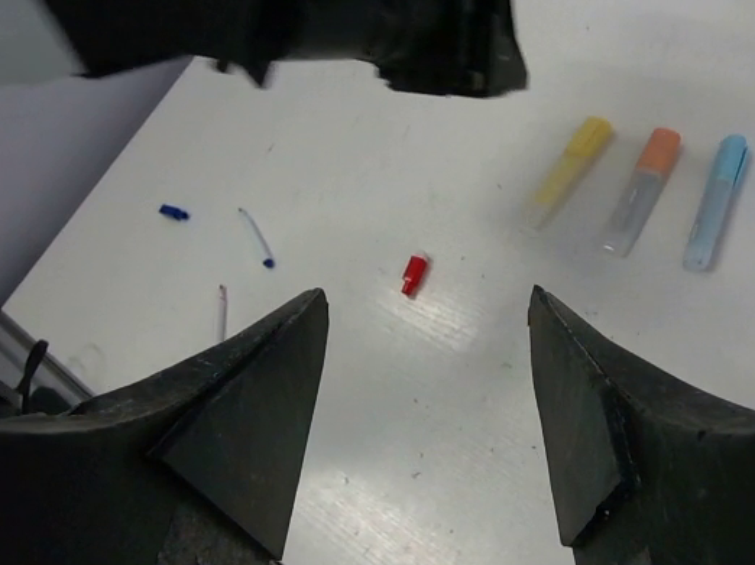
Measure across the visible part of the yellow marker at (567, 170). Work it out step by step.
True span: about 11.2 cm
Endpoints: (530, 222), (604, 120)
Span in the image = sqrt((604 - 530)^2 + (222 - 120)^2) = 126 px
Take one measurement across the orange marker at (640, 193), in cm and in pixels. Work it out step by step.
True span: about 11.6 cm
Endpoints: (611, 252), (672, 130)
Span in the image = sqrt((672 - 611)^2 + (252 - 130)^2) = 136 px
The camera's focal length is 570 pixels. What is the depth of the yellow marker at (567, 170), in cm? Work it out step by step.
Depth = focal length * true span / span in the image = 570 * 11.2 / 126 = 50.7 cm
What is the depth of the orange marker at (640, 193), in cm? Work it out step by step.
Depth = focal length * true span / span in the image = 570 * 11.6 / 136 = 48.6 cm
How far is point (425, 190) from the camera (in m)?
0.548
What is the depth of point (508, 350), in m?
0.454
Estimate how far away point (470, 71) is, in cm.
33.8
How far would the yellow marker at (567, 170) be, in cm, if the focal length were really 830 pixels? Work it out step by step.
Depth = focal length * true span / span in the image = 830 * 11.2 / 126 = 73.8 cm
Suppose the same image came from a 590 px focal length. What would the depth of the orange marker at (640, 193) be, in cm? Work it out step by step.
Depth = focal length * true span / span in the image = 590 * 11.6 / 136 = 50.3 cm
